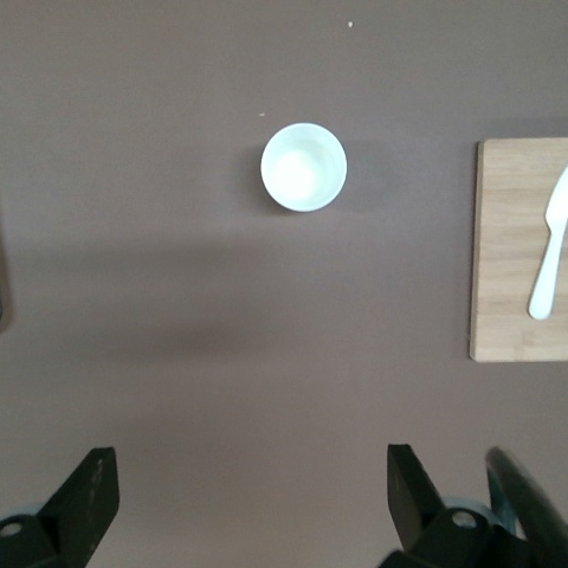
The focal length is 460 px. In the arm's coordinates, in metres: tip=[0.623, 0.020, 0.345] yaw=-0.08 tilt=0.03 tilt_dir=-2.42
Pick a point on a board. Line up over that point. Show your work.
Board: at (504, 249)
Spot straight below the gripper: (275, 296)
Offset right in the image ≈ 0.244 m
Offset up in the image ≈ 0.052 m
Image right, in the arm's axes = (cos(yaw), sin(yaw)) = (cos(-0.08), sin(-0.08)) = (0.997, -0.080)
Image up, in the arm's axes = (-sin(yaw), cos(yaw)) = (0.080, 0.997)
Move = offset right · image right + offset up · image up = 0.244 · (0.997, -0.080) + 0.052 · (0.080, 0.997) = (0.247, 0.032) m
Goal = tip + move = (0.623, 0.020) + (0.247, 0.032) = (0.870, 0.052) m
Length of the move = √(0.247² + 0.032²) = 0.249 m
Lined up to begin with (within 0.02 m)? 0.249 ≥ 0.02, so no
